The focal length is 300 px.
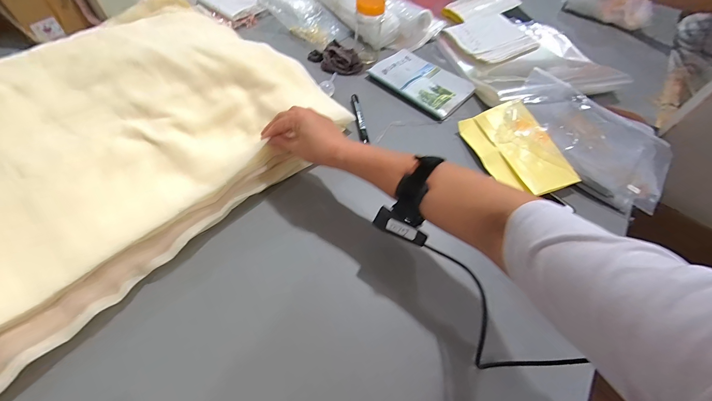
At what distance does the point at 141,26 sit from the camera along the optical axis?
2.056ft

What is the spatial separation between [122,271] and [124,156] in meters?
0.169

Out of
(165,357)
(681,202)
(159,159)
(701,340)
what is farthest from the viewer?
(681,202)

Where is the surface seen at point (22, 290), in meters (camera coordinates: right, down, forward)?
(-0.394, 0.107, 0.359)

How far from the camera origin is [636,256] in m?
0.221

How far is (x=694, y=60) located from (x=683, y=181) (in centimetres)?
42.2

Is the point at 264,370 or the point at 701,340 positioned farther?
the point at 264,370

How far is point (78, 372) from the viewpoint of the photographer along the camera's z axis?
340mm

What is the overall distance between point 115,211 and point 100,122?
0.562 ft

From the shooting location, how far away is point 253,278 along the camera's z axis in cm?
41.8

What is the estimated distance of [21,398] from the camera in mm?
320

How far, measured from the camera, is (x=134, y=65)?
21.27 inches

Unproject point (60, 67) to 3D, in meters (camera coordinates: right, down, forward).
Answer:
(-0.528, -0.237, 0.543)

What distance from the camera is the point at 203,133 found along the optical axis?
1.582 feet

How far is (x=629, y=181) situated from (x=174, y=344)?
2.441 feet

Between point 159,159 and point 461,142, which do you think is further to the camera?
point 461,142

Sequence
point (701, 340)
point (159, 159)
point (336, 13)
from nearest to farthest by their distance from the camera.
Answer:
point (701, 340)
point (159, 159)
point (336, 13)

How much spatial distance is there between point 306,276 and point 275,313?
0.062m

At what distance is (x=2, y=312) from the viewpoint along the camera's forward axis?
34.6 centimetres

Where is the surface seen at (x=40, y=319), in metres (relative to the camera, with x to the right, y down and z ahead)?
(-0.361, 0.136, 0.347)

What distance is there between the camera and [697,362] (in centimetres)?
17.0

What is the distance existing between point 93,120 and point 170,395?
0.429m

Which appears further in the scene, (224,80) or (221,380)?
(224,80)
